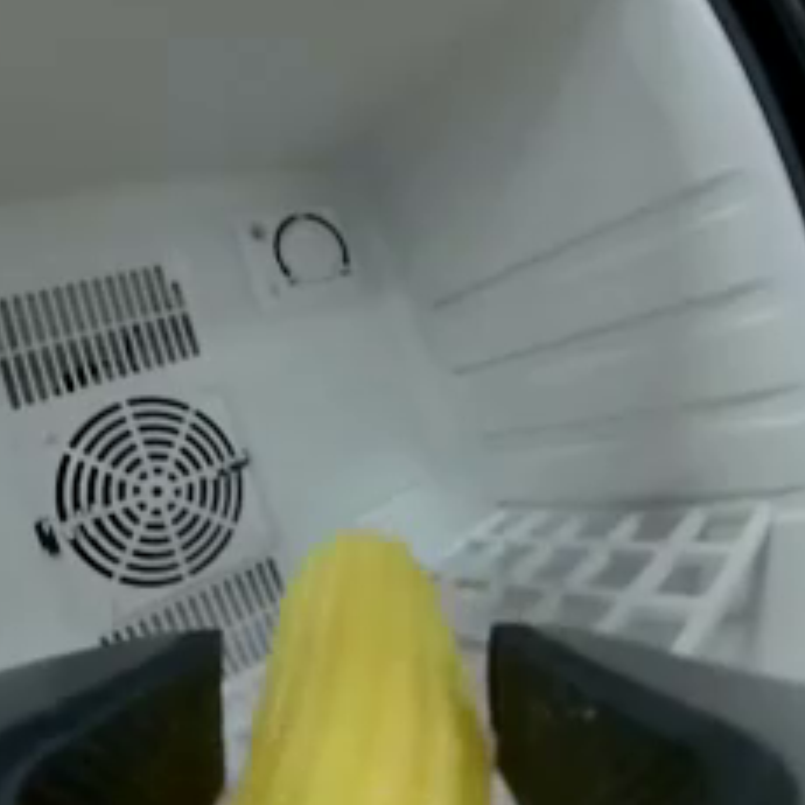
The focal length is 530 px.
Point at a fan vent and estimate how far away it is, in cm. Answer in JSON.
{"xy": [152, 491], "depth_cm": 22.5}
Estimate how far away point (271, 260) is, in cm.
28.2
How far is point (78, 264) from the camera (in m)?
0.23
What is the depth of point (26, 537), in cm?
19.5
